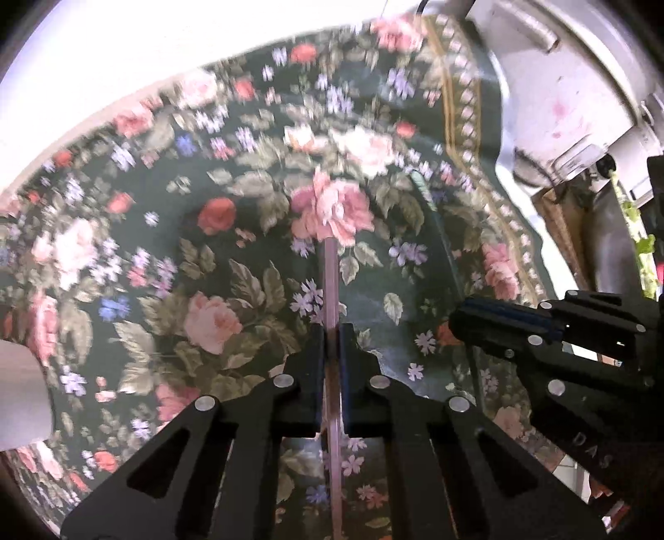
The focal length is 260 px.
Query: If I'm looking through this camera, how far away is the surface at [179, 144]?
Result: Depth: 16.5 centimeters.
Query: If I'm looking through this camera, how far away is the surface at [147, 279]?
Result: Depth: 13.2 centimeters.
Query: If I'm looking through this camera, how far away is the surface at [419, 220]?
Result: Depth: 18.3 centimeters.
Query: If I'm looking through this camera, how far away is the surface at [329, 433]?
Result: Depth: 11.5 centimeters.
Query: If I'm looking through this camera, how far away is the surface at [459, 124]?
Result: Depth: 20.1 centimeters.
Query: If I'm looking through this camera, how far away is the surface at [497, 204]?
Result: Depth: 21.7 centimeters.
